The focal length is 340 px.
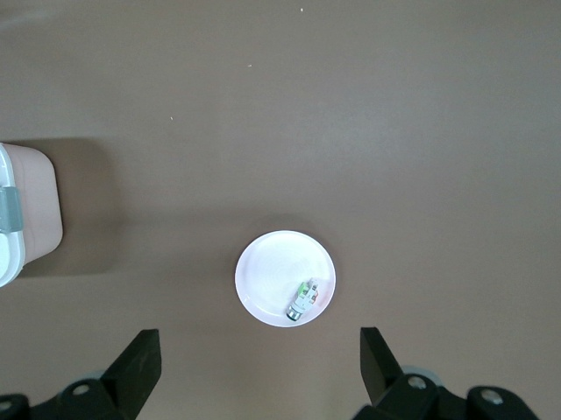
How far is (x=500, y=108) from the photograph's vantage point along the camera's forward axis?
1.942 ft

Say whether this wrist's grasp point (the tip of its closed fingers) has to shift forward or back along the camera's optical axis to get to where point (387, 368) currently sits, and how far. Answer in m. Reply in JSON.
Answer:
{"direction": "back", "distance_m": 0.049}

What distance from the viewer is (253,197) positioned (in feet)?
2.038

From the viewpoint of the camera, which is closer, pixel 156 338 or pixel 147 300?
pixel 156 338

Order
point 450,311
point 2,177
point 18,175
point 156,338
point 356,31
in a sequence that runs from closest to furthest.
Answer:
point 156,338 < point 2,177 < point 18,175 < point 356,31 < point 450,311

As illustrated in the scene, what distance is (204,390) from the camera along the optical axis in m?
0.672

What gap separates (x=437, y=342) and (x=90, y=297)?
26.64 inches

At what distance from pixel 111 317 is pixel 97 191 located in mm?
246

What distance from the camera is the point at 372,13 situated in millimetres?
576

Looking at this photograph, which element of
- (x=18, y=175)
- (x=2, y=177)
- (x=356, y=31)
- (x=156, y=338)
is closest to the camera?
(x=156, y=338)

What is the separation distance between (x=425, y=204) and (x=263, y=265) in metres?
0.318

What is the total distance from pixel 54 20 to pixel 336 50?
0.494 m

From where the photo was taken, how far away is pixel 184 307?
0.650 metres

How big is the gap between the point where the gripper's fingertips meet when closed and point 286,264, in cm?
46.9

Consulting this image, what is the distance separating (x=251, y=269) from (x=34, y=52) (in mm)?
546

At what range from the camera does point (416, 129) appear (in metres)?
0.600

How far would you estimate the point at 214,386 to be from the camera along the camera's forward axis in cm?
67.0

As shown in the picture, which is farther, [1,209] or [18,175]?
[18,175]

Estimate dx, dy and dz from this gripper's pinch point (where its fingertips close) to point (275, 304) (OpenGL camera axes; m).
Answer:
(-0.002, -0.115, -0.475)

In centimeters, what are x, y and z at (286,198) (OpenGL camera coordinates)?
(0.7, 2.4, -62.0)

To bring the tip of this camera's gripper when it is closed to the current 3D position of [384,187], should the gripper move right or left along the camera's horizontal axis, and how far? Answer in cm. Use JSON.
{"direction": "right", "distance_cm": 19.5}

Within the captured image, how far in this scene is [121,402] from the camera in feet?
0.376

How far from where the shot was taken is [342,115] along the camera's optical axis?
59.9 cm

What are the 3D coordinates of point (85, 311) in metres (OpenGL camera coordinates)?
(-0.383, -0.196, -0.655)

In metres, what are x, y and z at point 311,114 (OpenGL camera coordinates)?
(0.052, 0.172, -0.600)

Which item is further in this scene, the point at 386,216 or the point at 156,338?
the point at 386,216

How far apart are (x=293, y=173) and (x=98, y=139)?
359mm
